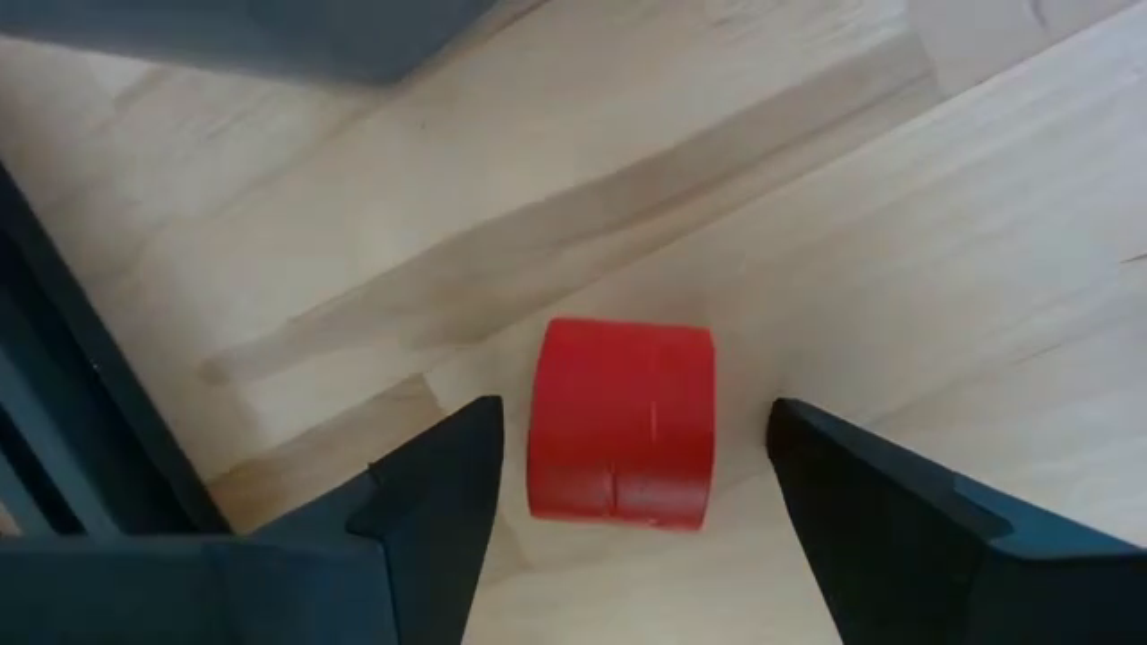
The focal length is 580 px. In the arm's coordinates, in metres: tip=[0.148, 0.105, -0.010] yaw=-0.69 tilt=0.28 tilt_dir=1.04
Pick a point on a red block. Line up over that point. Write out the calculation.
Red block: at (624, 421)
Where the gripper would land: (632, 428)
Error right in the picture ≈ -0.002 m
Error up in the picture ≈ 0.004 m
Picture right, in the arm's axes = (cos(yaw), sin(yaw)) = (cos(-0.69), sin(-0.69)) = (0.771, -0.637)
Picture up, in the arm's axes = (-sin(yaw), cos(yaw)) = (0.637, 0.771)
Move = error right × picture right + error up × picture up = -0.002 × (0.771, -0.637) + 0.004 × (0.637, 0.771) = (0.001, 0.004) m
Goal = tip + move = (0.148, 0.105) + (0.001, 0.004) = (0.149, 0.109) m
Length of the move = √(0.001² + 0.004²) = 0.004 m
Lined up already (within 0.02 m)? 0.004 < 0.02, so yes
